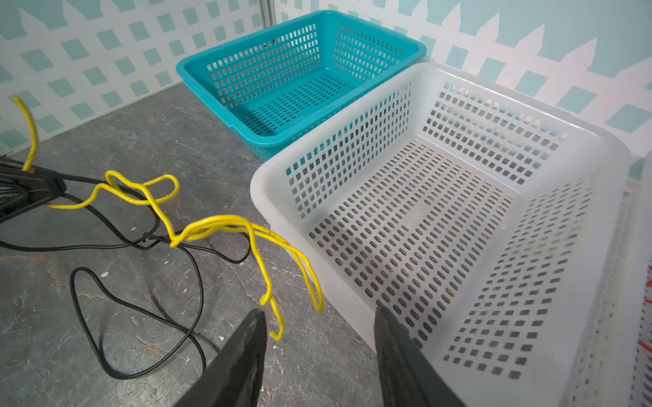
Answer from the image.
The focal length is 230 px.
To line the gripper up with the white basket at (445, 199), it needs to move 18.4 centimeters right.
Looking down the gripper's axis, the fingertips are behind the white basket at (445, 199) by 22.8 centimeters.
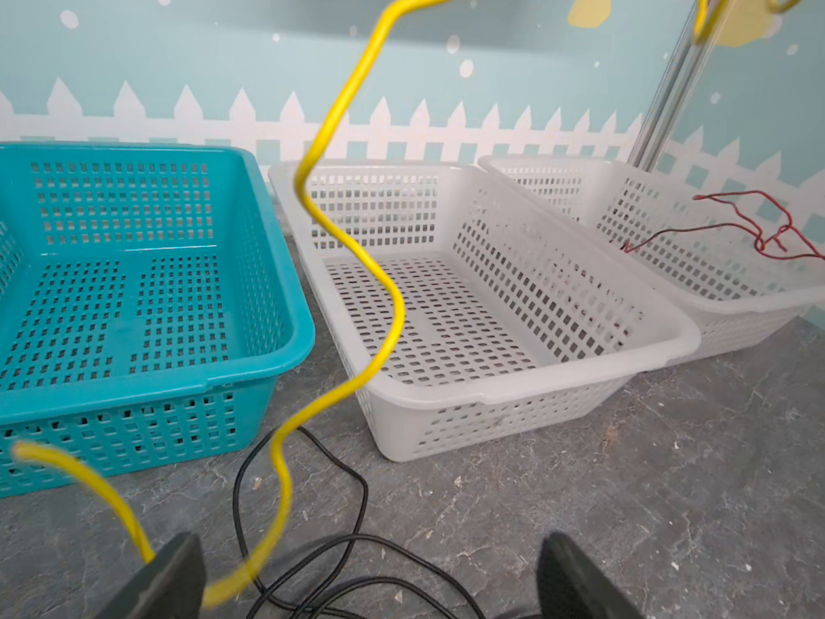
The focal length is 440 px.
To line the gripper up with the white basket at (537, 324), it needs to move 17.3 centimeters right.
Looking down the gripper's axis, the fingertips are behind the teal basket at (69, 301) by 31.5 centimeters.
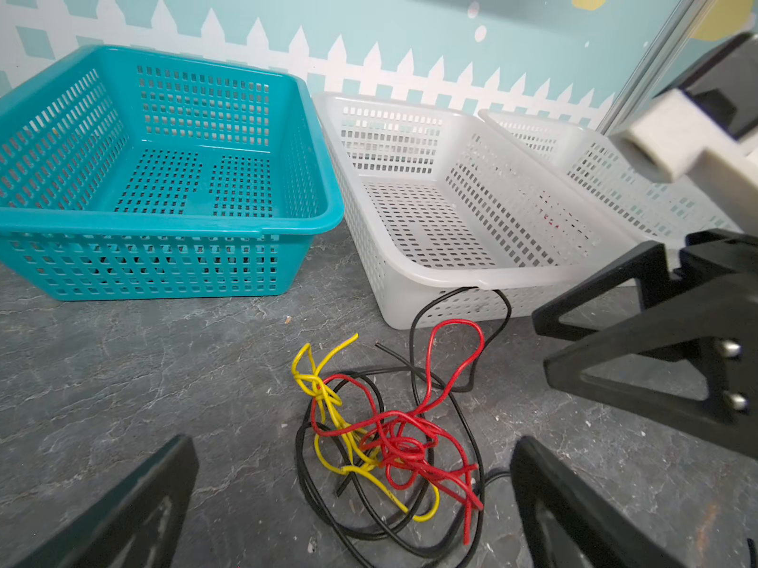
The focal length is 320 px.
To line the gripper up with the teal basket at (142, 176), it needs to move 25.7 centimeters left.
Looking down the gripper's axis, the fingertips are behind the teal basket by 34.7 centimeters.
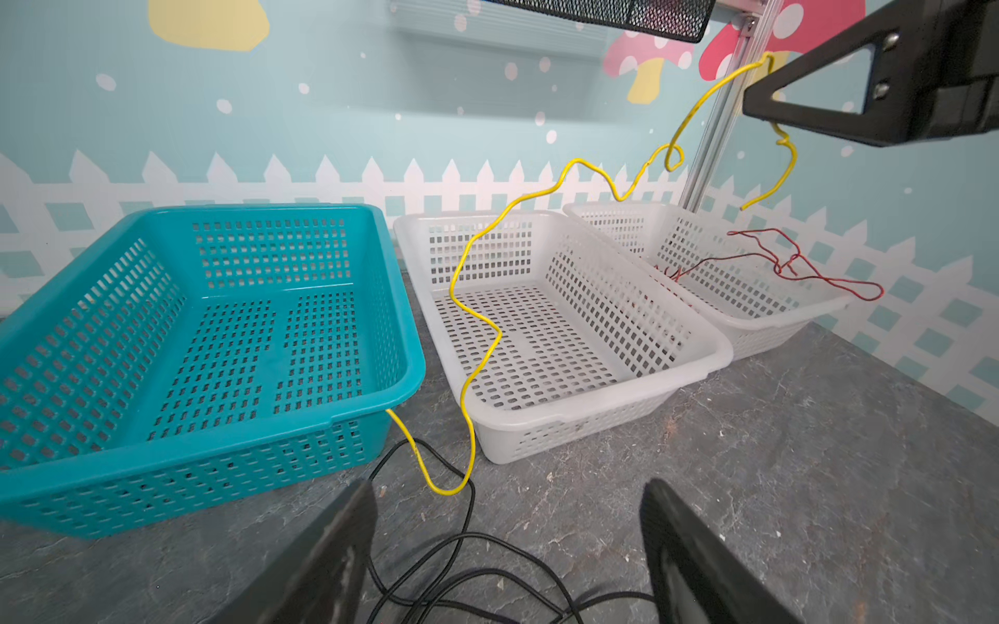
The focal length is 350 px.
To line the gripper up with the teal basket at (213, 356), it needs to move 30.7 centimeters left.
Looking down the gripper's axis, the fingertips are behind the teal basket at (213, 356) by 24.8 centimeters.
